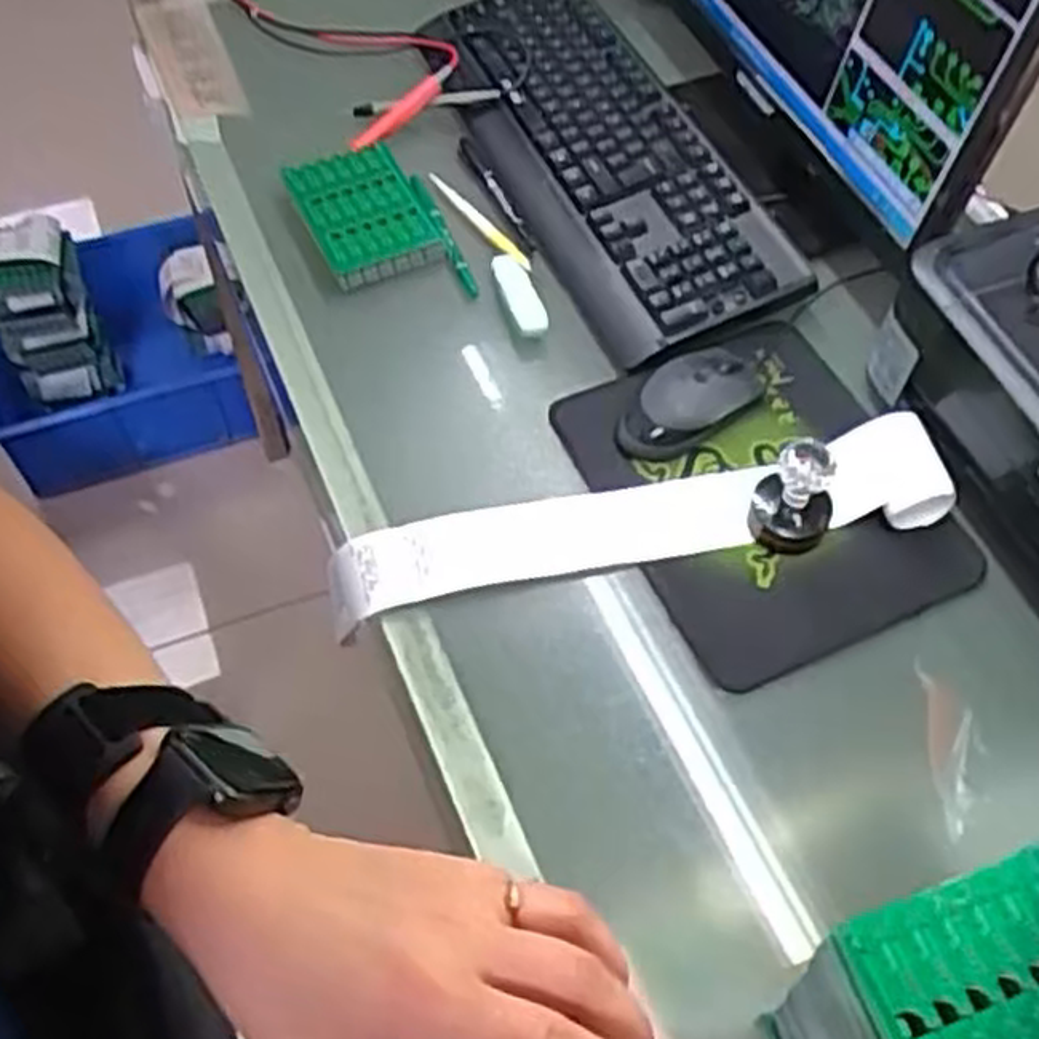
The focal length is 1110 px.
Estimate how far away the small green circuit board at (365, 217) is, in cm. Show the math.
Endpoints: (336, 153), (397, 275)
Actual size: about 10.7 cm
Size in the image = sqrt((397 - 336)^2 + (275 - 153)^2) = 136 px
Depth = focal length * actual size / size in the image = 1110 * 10.7 / 136 = 87.3 cm
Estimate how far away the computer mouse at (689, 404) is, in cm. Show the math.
Endpoints: (621, 451), (744, 359)
Actual size: about 10.7 cm
Size in the image = sqrt((744 - 621)^2 + (451 - 359)^2) = 154 px
Depth = focal length * actual size / size in the image = 1110 * 10.7 / 154 = 77.1 cm
